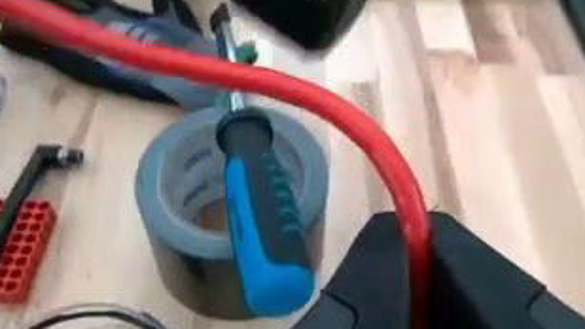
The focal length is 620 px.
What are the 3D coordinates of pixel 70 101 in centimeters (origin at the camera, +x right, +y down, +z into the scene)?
(-16.7, -4.9, 48.0)

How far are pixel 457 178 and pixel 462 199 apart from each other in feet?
0.06

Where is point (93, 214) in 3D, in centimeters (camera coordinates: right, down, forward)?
(-12.9, 3.2, 41.5)

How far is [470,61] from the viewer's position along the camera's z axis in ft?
1.67

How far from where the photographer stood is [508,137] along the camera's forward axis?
1.500ft

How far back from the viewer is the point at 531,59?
51.2 centimetres

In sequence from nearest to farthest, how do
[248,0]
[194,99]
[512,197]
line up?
1. [248,0]
2. [512,197]
3. [194,99]

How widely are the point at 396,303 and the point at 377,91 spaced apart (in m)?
0.43

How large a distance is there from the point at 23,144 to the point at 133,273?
0.14 metres

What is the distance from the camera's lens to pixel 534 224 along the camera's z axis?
40.7cm

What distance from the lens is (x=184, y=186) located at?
364mm

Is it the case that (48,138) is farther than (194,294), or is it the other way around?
(48,138)

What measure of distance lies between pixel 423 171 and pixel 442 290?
1.190ft

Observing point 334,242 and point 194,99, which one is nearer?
point 334,242

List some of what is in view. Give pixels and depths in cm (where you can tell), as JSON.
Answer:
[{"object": "grey tape roll", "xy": [190, 191], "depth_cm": 36.9}, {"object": "thin red wire", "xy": [311, 106]}, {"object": "blue-handled screwdriver", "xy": [265, 214], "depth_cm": 28.4}]

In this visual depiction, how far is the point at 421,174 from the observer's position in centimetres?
43.4

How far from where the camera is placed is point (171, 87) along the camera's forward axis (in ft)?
1.53

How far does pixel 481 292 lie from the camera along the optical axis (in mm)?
72
